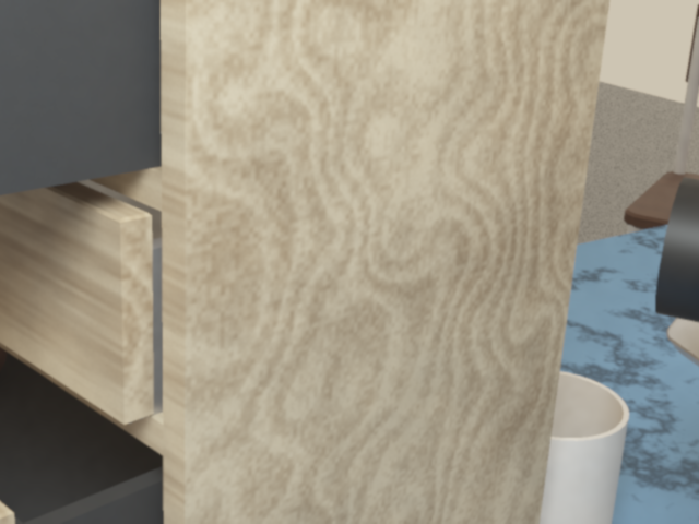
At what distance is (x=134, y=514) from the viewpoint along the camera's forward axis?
39.5cm

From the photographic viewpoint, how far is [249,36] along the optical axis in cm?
34.2

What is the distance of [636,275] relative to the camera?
43.31 inches

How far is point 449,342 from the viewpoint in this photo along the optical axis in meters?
0.467

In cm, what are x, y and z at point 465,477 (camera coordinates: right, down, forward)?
(5.4, 10.1, 50.8)

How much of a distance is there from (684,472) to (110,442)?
0.406 meters

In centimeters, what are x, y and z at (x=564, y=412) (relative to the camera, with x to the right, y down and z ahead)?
(13.3, 9.3, 67.4)

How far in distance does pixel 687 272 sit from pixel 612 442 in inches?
8.73

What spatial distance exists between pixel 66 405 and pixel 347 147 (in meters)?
0.260

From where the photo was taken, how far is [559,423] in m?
0.678

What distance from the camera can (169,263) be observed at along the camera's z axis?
0.356 m

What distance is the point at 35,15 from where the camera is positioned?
0.312 meters

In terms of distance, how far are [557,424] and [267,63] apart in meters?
0.399

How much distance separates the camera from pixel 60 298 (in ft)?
1.278

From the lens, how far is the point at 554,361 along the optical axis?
1.757 feet

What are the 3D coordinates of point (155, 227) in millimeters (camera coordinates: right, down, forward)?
(-99, -18, 565)
